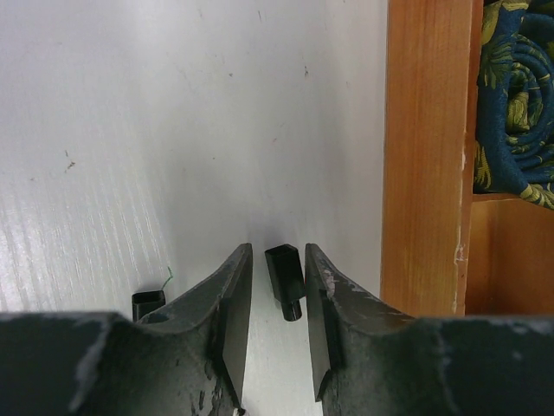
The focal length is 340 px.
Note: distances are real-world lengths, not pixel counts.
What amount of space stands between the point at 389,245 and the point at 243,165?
8.7cm

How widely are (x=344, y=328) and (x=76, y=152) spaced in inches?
4.48

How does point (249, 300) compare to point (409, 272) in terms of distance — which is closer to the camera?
point (249, 300)

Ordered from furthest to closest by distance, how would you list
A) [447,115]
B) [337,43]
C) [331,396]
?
1. [337,43]
2. [447,115]
3. [331,396]

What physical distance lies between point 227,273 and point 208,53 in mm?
90

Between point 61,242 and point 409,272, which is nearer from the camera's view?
point 61,242

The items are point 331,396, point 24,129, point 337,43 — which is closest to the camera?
point 331,396

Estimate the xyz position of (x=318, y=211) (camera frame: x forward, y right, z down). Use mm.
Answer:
(164, 18, 2)

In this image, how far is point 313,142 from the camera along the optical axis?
0.522 feet

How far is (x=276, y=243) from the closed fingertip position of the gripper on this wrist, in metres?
0.008

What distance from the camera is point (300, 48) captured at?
0.499ft

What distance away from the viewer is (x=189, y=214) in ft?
0.460

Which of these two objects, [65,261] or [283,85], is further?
[283,85]

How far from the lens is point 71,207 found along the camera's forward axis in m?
0.124

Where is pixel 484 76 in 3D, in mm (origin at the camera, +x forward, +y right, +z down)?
(128, 77, -50)

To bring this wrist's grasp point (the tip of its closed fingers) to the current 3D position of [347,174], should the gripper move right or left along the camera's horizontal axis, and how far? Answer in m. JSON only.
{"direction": "right", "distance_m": 0.035}

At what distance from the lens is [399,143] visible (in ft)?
0.541

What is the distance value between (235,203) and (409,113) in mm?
91

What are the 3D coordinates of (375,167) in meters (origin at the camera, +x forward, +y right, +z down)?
(0.174, 0.048, -0.020)

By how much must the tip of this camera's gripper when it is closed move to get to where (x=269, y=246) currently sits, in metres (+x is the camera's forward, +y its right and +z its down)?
(0.006, -0.003, -0.001)

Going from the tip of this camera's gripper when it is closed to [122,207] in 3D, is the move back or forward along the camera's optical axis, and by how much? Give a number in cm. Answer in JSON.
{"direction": "back", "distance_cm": 1.9}

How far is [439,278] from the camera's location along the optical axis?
0.479 feet

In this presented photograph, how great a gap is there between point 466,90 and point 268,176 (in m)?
0.086

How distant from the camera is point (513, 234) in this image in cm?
20.0

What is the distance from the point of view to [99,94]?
0.124 m

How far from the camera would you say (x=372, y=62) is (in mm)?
168

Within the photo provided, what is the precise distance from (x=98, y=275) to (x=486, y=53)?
171mm
